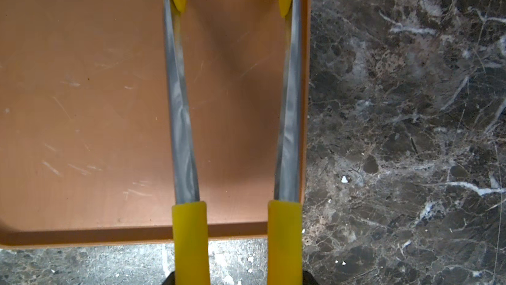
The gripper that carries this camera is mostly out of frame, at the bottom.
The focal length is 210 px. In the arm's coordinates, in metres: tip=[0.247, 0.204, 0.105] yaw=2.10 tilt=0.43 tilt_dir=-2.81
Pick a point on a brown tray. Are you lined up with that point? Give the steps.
Brown tray: pixel (58, 105)
Where the gripper would land: (229, 216)
Offset right in the picture ≈ -0.138 m
Offset up in the picture ≈ 0.087 m
Picture right, in the arm's axes = (cos(yaw), sin(yaw)) = (cos(2.10), sin(2.10)) = (-0.505, 0.863)
Picture up, in the arm's axes = (-sin(yaw), cos(yaw)) = (-0.863, -0.505)
Move = offset right × picture right + offset up × picture up = -0.138 × (-0.505, 0.863) + 0.087 × (-0.863, -0.505) = (-0.005, -0.163) m
Target = tip + move = (0.247, 0.204) + (-0.005, -0.163) = (0.242, 0.041) m
Length of the move = √((-0.005)² + (-0.163)²) = 0.163 m
Lined up (within 0.02 m)? 0.163 ≥ 0.02, so no
